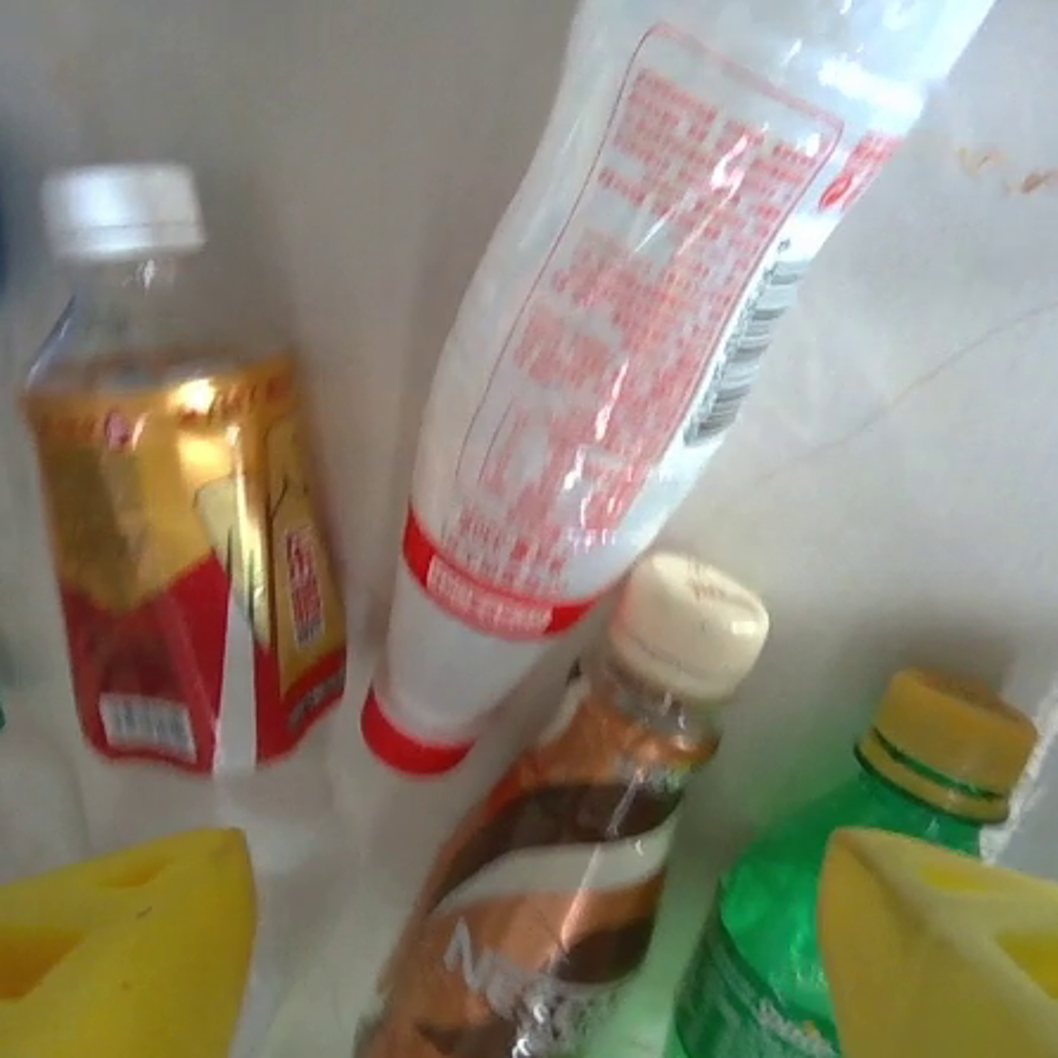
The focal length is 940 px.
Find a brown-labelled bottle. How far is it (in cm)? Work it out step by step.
Pixel: (496, 914)
Edges: (477, 809), (658, 902)
Apparent size = √((658 - 477)² + (902 - 809)²) = 203 px
Actual size ≈ 4.6 cm
Distance = focal length × actual size / apparent size = 940 × 4.6 / 203 = 21.3 cm
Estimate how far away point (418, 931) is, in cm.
22.3
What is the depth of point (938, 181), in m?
0.171
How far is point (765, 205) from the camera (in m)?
0.131
